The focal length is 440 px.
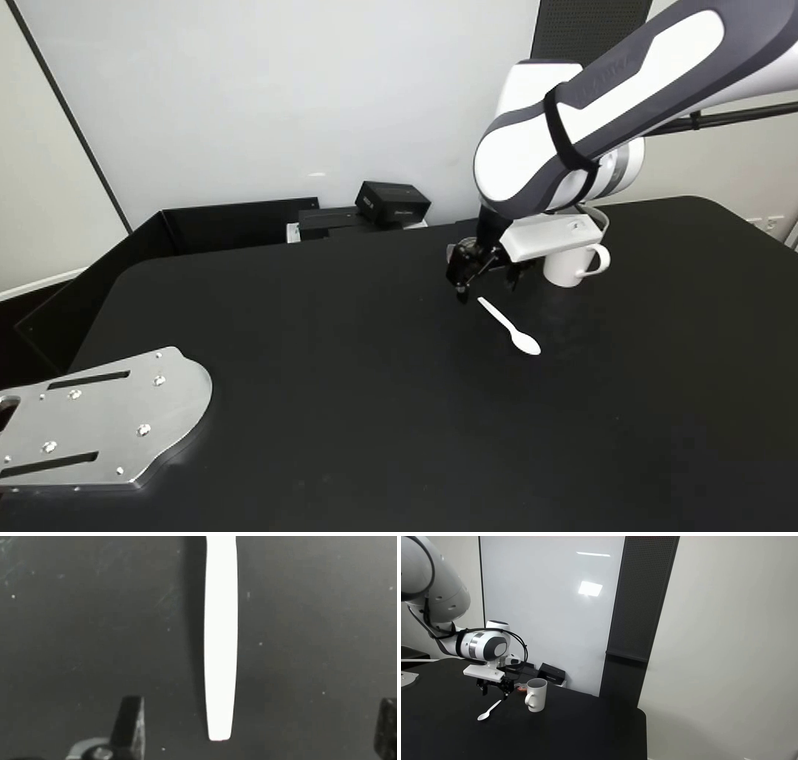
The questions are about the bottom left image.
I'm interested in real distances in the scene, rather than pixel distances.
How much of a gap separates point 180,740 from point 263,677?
4.7cm

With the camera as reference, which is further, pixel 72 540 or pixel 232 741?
pixel 232 741

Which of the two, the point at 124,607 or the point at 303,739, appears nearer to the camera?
the point at 124,607

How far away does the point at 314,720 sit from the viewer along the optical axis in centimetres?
20.2

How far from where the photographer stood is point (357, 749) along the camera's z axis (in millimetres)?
210

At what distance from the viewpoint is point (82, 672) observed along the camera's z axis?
181 millimetres

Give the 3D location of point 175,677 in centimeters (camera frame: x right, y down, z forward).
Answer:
(-1.0, 1.3, 18.7)

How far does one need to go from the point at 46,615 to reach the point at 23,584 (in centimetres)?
1.5

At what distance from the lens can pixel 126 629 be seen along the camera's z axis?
178 millimetres

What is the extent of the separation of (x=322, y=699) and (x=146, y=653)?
0.083 meters

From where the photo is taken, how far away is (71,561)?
16.8 centimetres

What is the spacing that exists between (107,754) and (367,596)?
0.428 feet

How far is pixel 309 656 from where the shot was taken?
19.3 cm

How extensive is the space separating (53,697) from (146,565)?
6.9 centimetres

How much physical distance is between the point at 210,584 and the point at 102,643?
5.0 cm

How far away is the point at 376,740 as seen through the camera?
164mm

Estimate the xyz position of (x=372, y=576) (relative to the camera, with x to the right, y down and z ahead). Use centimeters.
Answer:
(7.2, -3.0, 18.5)

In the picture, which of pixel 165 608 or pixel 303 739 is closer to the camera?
pixel 165 608

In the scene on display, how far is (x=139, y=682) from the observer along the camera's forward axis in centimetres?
18.6

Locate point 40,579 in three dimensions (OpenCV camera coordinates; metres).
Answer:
(-0.062, -0.026, 0.168)

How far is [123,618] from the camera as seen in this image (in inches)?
6.97
